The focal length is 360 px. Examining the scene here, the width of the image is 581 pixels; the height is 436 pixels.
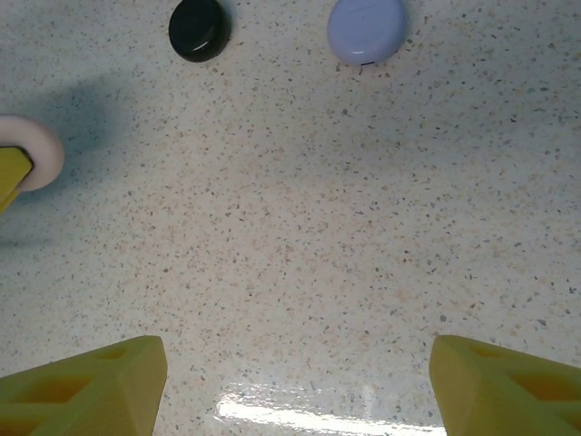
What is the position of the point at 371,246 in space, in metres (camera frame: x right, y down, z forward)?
(0.051, 0.016, 0.227)

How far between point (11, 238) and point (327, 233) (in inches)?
12.73

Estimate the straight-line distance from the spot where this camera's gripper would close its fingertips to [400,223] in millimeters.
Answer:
148

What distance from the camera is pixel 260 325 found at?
9.88 inches

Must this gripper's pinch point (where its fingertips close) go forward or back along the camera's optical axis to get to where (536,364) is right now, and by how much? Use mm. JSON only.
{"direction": "back", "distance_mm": 21}

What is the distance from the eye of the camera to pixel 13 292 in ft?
1.131

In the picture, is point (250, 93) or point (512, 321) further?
point (250, 93)

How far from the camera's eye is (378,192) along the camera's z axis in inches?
8.96

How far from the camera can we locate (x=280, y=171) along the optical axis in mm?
252

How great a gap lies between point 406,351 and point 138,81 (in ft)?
0.972

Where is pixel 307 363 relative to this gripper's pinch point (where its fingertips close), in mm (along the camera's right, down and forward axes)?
(9, 61, 145)

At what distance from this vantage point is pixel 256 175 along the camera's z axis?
0.258 m

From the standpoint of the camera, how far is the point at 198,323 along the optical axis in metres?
0.269

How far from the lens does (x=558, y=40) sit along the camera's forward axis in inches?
7.75

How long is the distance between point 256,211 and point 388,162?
3.81 inches

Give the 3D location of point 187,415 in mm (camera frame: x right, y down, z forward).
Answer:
(-79, 147, 268)

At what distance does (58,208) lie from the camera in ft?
1.079

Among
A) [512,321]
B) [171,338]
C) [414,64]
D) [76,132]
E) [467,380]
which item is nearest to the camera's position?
[467,380]

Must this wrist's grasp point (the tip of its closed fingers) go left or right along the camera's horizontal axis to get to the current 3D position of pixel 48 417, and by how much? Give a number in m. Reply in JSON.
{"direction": "left", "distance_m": 0.041}

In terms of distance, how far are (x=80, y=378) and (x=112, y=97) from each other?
304mm

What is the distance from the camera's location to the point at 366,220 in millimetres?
229

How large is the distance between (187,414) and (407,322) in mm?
180

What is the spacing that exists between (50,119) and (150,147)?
0.129 m

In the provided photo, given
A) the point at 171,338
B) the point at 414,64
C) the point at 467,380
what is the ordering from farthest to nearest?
the point at 171,338 > the point at 414,64 > the point at 467,380

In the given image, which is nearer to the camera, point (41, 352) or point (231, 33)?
point (231, 33)

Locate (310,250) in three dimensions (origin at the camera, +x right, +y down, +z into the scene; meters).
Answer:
(0.012, 0.019, 0.241)

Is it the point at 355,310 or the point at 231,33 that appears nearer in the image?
the point at 355,310
